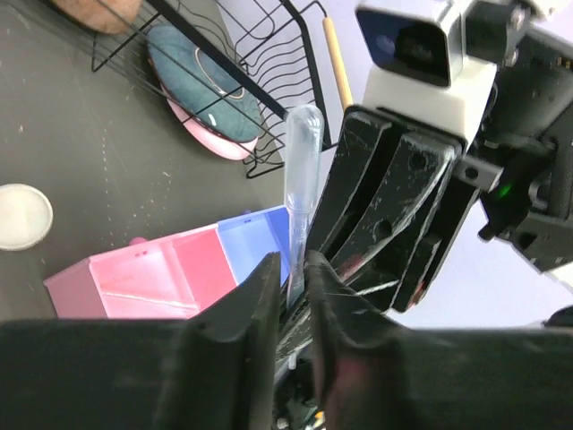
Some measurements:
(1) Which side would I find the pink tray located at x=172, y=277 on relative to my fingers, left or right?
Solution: Left.
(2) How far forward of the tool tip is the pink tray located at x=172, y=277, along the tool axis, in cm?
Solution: 12.1 cm.
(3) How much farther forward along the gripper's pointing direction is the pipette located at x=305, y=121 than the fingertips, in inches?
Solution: 0.3 in.
